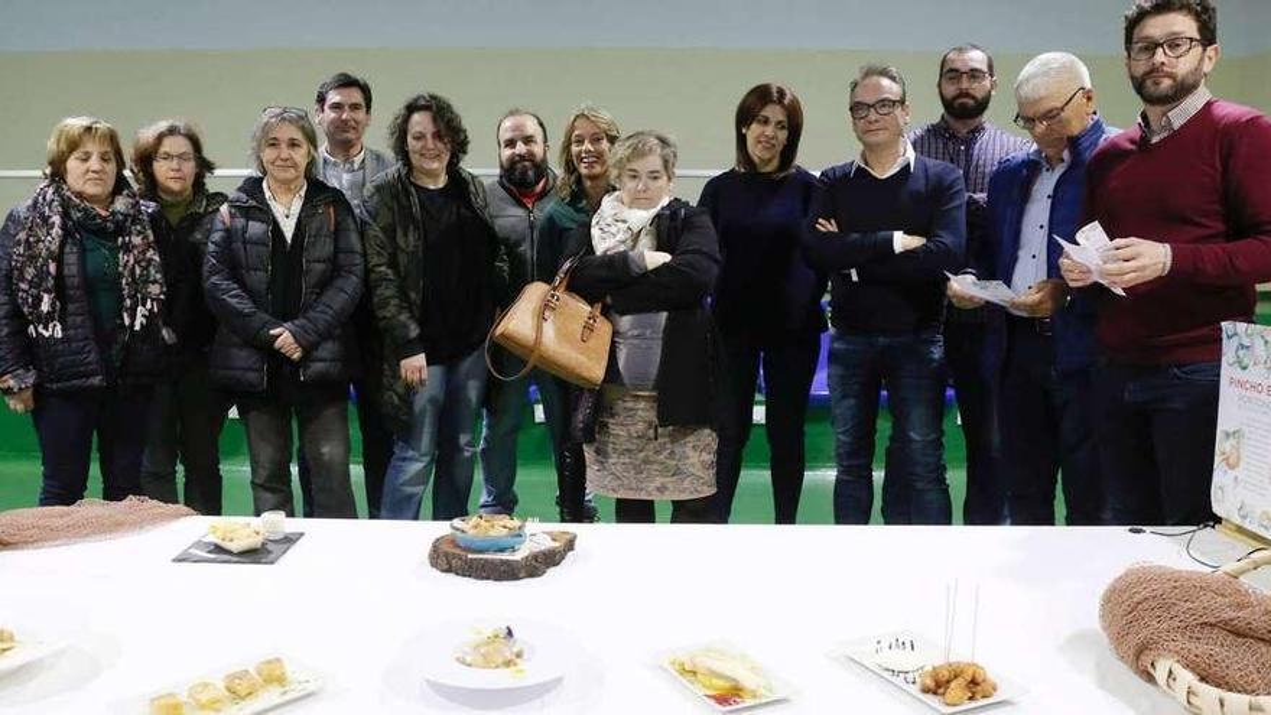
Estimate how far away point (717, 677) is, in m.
1.205
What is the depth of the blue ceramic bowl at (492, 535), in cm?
160.4
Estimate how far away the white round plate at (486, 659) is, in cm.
124.3
